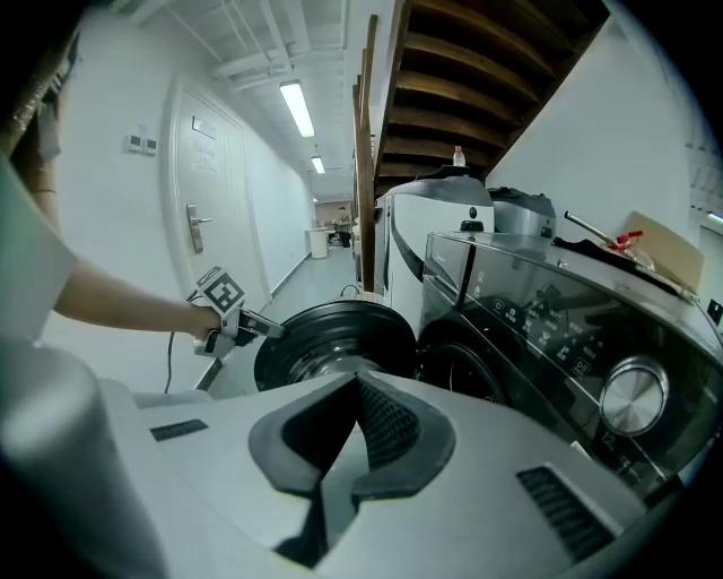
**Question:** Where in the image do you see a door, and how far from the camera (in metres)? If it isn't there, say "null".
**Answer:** (333,339), 0.37 m

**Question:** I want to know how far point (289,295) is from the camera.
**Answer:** approx. 2.16 m

